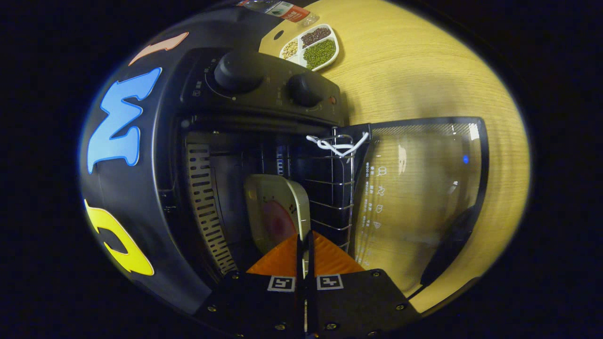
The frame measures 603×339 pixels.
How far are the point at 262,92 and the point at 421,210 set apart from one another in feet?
0.670

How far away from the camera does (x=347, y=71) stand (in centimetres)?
16.6

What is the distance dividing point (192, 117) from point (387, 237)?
0.797 ft

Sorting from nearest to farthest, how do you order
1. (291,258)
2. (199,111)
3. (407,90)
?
(199,111)
(291,258)
(407,90)

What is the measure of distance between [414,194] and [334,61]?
24.4 cm

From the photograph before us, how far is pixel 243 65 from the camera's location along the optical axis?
6.9 centimetres

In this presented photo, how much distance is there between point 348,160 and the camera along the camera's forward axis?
0.139 m

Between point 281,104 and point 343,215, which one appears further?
point 343,215

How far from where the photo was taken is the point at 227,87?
72 mm

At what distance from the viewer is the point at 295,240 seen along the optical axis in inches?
4.91

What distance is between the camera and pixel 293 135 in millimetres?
132

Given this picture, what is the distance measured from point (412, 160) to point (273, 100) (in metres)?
0.153

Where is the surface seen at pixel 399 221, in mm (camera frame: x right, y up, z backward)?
(119, -68, -148)

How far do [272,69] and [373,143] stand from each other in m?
0.140

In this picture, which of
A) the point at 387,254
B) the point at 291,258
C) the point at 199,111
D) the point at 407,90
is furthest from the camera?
the point at 387,254

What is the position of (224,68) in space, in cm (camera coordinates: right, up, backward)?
(-4.8, 7.3, -6.2)

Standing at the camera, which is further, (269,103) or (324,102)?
(324,102)

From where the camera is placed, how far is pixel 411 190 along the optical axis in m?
0.137

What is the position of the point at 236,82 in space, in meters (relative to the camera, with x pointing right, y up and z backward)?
(-0.041, 0.065, -0.072)

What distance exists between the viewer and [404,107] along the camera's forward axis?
0.422 ft

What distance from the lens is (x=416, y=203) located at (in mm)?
132

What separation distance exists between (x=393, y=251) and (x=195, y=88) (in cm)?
27.9

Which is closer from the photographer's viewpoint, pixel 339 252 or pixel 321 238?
pixel 339 252
